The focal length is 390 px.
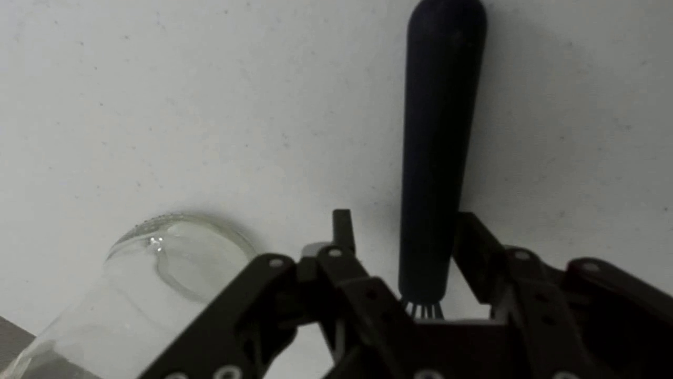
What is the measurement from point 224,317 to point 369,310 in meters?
0.035

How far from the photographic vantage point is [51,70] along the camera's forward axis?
0.174 metres

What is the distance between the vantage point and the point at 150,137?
0.604ft

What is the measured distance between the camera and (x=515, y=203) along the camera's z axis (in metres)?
0.165

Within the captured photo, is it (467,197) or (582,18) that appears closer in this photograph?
(582,18)

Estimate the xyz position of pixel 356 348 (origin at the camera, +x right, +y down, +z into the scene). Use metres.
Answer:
(0.004, 0.036, 0.089)

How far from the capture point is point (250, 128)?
0.170 metres

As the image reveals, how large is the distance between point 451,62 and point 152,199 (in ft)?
0.550

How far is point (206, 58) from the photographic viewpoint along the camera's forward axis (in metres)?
0.155

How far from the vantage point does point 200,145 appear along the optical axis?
18.1cm

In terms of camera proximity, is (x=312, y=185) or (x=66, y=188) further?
(x=66, y=188)

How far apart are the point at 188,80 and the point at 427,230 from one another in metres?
0.118

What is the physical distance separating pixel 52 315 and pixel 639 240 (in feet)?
1.271

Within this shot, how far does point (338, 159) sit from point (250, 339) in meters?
0.094

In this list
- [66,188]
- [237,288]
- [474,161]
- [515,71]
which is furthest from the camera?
[66,188]

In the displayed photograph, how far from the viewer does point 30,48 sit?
0.169 m

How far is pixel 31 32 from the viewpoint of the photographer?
0.541 ft

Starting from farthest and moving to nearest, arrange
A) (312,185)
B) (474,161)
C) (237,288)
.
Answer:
(312,185), (474,161), (237,288)

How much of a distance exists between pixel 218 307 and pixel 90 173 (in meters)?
0.155

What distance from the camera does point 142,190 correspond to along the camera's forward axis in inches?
8.08

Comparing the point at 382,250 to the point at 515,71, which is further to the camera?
the point at 382,250

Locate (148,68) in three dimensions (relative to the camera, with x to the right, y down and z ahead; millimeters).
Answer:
(-80, -52, 163)

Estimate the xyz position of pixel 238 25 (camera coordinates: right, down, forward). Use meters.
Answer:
(-0.037, -0.062, 0.145)
